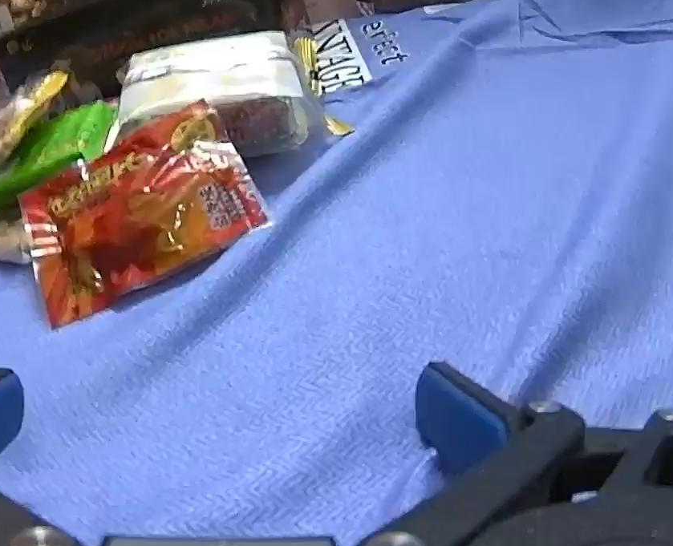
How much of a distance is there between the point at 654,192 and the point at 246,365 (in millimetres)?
157

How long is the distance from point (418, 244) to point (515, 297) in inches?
1.72

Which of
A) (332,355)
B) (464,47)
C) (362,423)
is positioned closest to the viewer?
(362,423)

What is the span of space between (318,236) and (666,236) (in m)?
0.124

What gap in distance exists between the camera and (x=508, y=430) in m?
0.095

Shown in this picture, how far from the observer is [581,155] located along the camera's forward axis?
225 mm

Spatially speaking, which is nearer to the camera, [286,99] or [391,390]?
[391,390]

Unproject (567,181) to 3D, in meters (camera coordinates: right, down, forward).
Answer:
(0.089, -0.033, 0.214)

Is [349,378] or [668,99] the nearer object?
[349,378]

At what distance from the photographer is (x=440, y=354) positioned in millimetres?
163

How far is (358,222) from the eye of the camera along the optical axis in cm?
21.5

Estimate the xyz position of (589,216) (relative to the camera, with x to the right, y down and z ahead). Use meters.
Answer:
(0.089, -0.018, 0.193)

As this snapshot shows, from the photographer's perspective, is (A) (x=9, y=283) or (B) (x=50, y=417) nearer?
(B) (x=50, y=417)

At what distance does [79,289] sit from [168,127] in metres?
0.074

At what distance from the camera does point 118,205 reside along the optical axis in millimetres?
211

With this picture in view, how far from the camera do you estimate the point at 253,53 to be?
0.257m

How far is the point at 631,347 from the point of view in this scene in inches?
5.91

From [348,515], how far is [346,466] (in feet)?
0.046

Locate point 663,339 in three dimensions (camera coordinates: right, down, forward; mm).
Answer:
(94, 20, 150)

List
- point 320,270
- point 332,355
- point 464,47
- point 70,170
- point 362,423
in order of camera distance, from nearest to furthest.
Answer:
point 362,423
point 332,355
point 320,270
point 70,170
point 464,47

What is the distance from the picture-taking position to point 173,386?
0.171 metres

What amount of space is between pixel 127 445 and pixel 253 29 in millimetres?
261

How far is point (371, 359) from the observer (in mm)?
166
